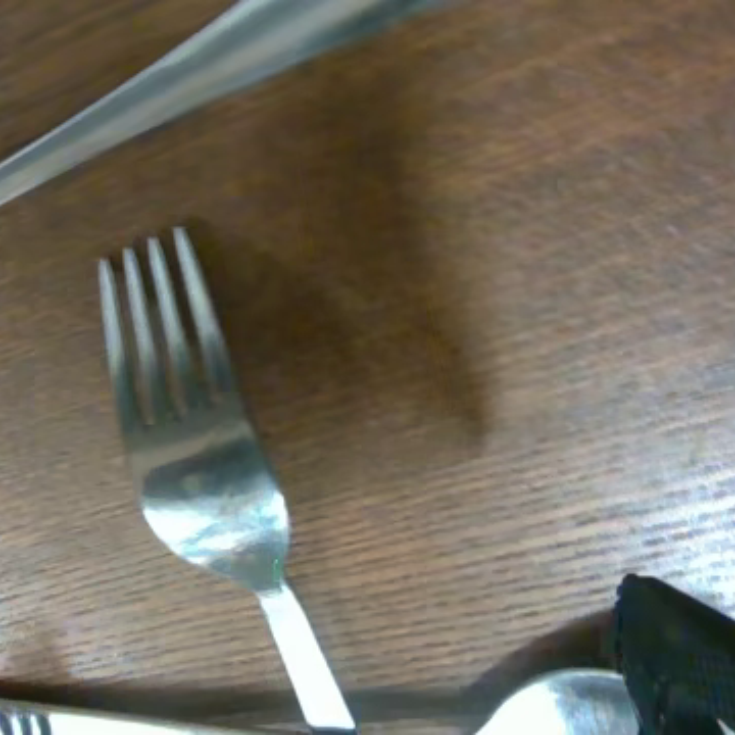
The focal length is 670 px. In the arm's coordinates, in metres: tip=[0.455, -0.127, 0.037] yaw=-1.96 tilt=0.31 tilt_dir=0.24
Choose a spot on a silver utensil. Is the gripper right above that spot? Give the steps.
Silver utensil: pixel (211, 497)
Where the gripper would land: (328, 503)
Error right in the image ≈ -0.019 m
Error up in the image ≈ 0.007 m
Image right, in the arm's axes = (cos(yaw), sin(yaw)) = (cos(-1.96), sin(-1.96)) = (-0.379, -0.925)
Image up, in the arm's axes = (-sin(yaw), cos(yaw)) = (0.925, -0.379)
Move = error right × image right + error up × image up = -0.019 × (-0.379, -0.925) + 0.007 × (0.925, -0.379) = (0.014, 0.015) m
Target = tip + move = (0.455, -0.127) + (0.014, 0.015) = (0.469, -0.112) m
Length of the move = √(0.014² + 0.015²) = 0.021 m
Lined up (within 0.02 m)? 0.021 ≥ 0.02, so no
